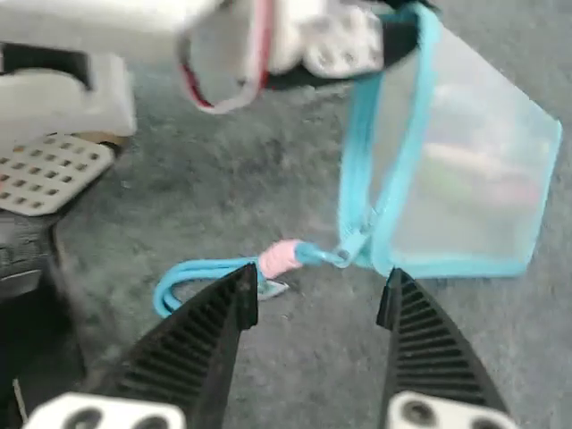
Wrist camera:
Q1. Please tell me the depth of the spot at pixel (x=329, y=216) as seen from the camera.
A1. It's about 28.9 cm away.

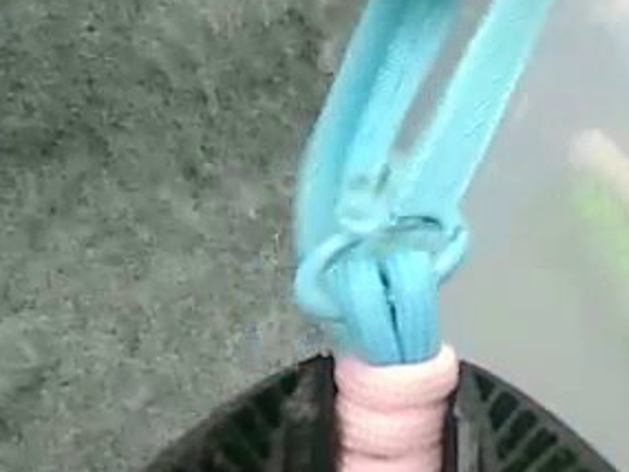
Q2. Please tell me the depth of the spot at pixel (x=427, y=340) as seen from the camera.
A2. It's about 13.0 cm away.

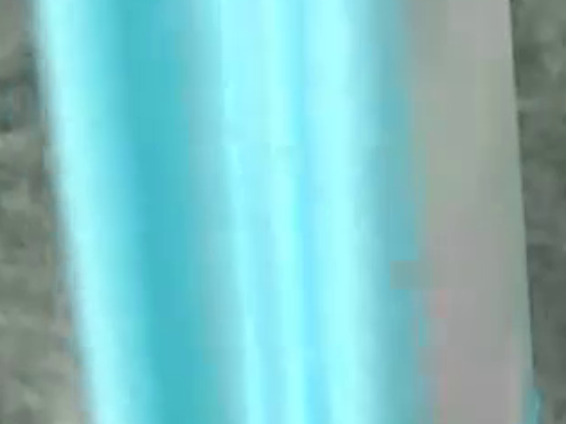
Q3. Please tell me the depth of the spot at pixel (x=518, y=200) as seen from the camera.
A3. It's about 15.2 cm away.

